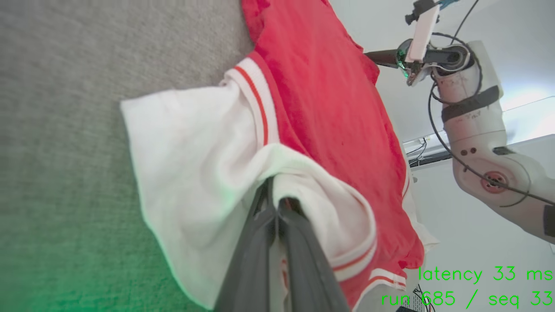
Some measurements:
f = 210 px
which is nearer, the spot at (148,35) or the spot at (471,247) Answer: the spot at (148,35)
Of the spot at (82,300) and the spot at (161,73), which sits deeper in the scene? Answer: the spot at (161,73)
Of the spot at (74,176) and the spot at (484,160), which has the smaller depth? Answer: the spot at (74,176)
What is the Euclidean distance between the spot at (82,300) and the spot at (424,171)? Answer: 141.5 centimetres
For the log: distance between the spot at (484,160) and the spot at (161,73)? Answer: 47.0 centimetres
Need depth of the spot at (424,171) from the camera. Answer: 116.8 centimetres
